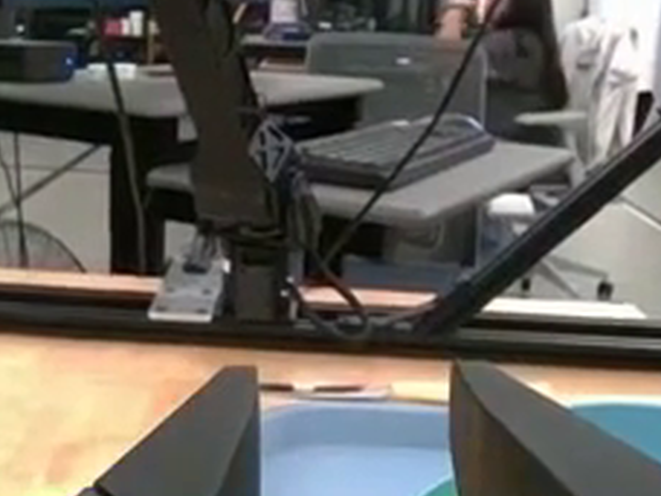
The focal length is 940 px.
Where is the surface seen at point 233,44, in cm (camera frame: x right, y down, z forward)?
(-6.7, -13.6, 62.6)

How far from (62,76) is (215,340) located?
74.1 cm

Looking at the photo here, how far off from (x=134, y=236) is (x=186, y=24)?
68.7cm

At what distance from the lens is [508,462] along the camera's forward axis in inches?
3.48

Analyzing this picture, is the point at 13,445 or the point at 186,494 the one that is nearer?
the point at 186,494

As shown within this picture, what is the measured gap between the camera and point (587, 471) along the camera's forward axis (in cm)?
7.9

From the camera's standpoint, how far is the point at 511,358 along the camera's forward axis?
758 millimetres

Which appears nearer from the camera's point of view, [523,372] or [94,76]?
[523,372]

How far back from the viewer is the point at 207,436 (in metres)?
0.09

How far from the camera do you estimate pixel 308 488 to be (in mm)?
538

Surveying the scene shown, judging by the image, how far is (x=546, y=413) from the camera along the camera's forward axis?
0.09 m

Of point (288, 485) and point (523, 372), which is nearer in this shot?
point (288, 485)

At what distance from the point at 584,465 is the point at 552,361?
0.70 m

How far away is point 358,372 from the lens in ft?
2.34

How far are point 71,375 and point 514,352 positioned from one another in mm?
344

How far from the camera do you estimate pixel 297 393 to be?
2.193ft

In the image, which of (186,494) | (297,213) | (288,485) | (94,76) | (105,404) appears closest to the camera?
(186,494)

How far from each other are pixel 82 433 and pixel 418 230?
500 millimetres

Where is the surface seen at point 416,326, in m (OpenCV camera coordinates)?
(0.066, 0.063, 0.764)

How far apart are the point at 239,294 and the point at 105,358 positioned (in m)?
0.12

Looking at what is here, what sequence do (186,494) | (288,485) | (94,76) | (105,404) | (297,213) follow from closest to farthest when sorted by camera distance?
(186,494) → (288,485) → (105,404) → (297,213) → (94,76)

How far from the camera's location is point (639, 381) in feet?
2.43

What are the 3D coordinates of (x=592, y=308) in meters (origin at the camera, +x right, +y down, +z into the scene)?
(0.241, 0.056, 0.893)
